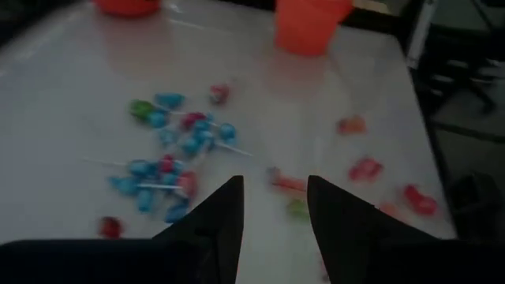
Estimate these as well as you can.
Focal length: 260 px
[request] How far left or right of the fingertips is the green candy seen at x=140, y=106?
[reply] Left: 16.8 cm
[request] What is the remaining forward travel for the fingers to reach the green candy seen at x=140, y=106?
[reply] 25.2 cm
